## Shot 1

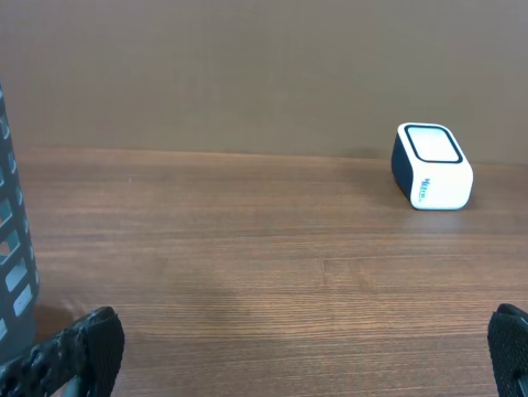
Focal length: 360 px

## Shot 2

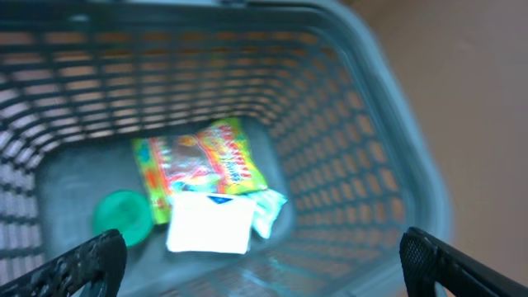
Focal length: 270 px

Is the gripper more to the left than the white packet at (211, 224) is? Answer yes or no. no
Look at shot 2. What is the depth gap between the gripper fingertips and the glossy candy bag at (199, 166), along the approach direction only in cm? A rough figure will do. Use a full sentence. Counting only the direction the gripper points, the glossy candy bag at (199, 166) is ahead of the jaw tips by 29cm.
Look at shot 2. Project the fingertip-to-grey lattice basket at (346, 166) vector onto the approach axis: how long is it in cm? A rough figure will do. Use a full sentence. The fingertips would draw even with the grey lattice basket at (346, 166) after a forward move of 24cm.
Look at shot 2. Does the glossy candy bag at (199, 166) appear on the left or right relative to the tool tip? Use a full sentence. To reach the glossy candy bag at (199, 166), the hand has to go left.
